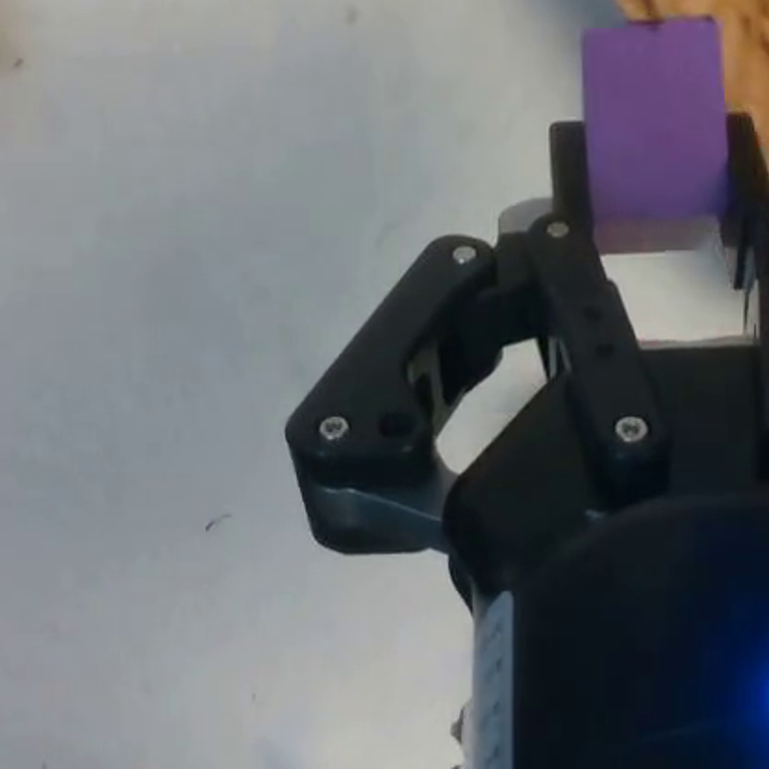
Question: Next: overall length of the block at pixel (651, 134). Answer in cm. Answer in a sentence.
Answer: The longest measurement of the block at pixel (651, 134) is around 4.0 cm.

Question: How far is the block at pixel (651, 134) from me, looking through this camera, in cm? Answer in a sentence.
Answer: The block at pixel (651, 134) is at a depth of 20.1 cm.

Question: Any idea how wide the block at pixel (651, 134) is, in cm? Answer in a sentence.
Answer: To fit around the block at pixel (651, 134), the fingers should spread 2.5 cm.

